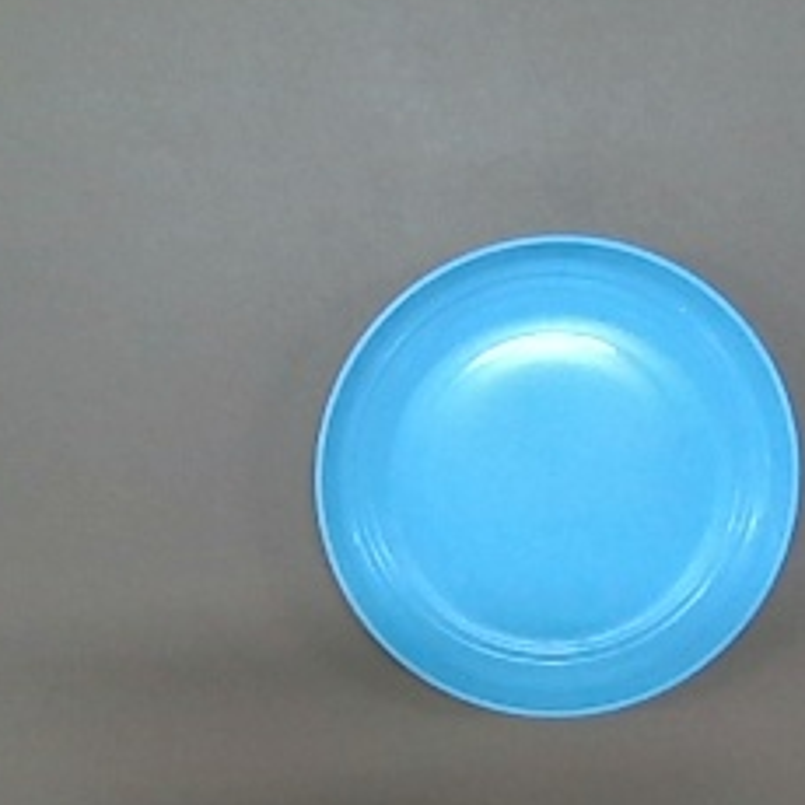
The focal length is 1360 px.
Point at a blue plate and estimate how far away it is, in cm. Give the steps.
Location: (558, 488)
Opposite edges: (316, 476), (796, 476)
Span in pixels = 796 - 316 = 480 px
Physical span ≈ 19.6 cm
Distance from the camera = focal length × physical span / span in pixels = 1360 × 19.6 / 480 = 55.5 cm
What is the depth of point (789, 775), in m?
0.604
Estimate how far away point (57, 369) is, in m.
0.566
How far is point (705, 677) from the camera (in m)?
0.595
